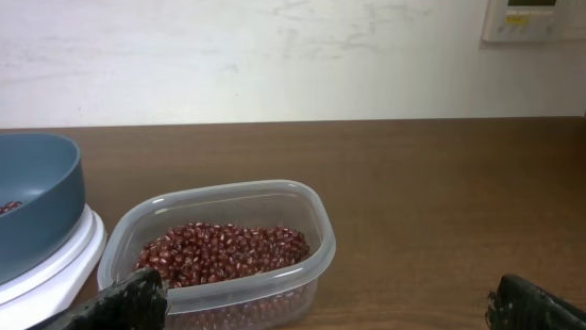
Prompt: Forward gap along the gripper's pointing direction between gripper tips and the scale at 31,297?
Response: 12.1 cm

Prompt: Forward gap along the gripper's pointing direction between gripper tips and the bowl at 38,167?
Response: 22.9 cm

Prompt: you need to point at the scale at 31,297 - up or down in your camera picture?
Response: down

Prompt: In this wrist-cam shot, is the scale at 31,297 right of the fingers?
Response: nope

Prompt: Is the bowl at 38,167 to your left, gripper-wise?
Response: yep

